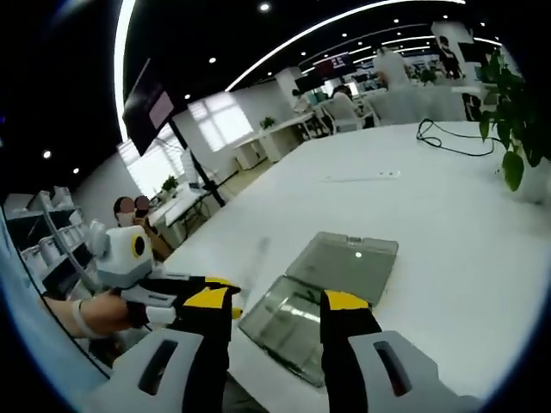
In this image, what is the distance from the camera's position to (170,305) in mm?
137

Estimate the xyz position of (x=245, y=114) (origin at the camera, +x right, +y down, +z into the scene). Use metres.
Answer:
(-0.949, -2.977, 5.065)

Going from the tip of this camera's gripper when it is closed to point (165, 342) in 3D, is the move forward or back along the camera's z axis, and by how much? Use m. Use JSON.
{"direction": "back", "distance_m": 0.078}

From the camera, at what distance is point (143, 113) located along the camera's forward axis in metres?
0.690

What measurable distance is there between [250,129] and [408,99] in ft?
16.993

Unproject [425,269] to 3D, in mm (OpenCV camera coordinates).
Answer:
(229, 91, 198)

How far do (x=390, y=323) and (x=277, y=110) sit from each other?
6.509 metres

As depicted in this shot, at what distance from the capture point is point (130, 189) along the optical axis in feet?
11.527

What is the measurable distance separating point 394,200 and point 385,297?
9.34 inches

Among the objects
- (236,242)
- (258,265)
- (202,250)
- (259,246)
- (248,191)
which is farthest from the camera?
(248,191)

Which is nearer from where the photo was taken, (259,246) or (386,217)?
(386,217)

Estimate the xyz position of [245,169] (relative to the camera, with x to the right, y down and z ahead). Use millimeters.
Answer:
(-855, -1136, 4976)

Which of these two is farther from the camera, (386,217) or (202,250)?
(202,250)

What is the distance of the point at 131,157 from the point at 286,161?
4.598m

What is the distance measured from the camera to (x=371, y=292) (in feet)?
0.659

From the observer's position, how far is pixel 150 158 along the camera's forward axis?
3.745 m

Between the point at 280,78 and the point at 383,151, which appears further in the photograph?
the point at 280,78

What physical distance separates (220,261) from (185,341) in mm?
464

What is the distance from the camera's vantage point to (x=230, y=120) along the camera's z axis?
4868 millimetres

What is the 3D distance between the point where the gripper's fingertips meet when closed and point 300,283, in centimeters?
15.7

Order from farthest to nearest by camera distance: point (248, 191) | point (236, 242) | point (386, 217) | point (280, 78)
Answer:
1. point (280, 78)
2. point (248, 191)
3. point (236, 242)
4. point (386, 217)

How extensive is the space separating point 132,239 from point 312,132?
13.652ft

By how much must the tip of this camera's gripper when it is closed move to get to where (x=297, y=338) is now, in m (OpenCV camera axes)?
(0.027, 0.128, 0.094)

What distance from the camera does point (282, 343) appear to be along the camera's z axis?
0.221 metres

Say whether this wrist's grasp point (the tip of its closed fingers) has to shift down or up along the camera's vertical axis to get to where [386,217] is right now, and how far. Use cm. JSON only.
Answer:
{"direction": "up", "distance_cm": 4.7}

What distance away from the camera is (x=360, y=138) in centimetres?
81.6

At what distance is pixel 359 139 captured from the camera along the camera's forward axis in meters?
0.800
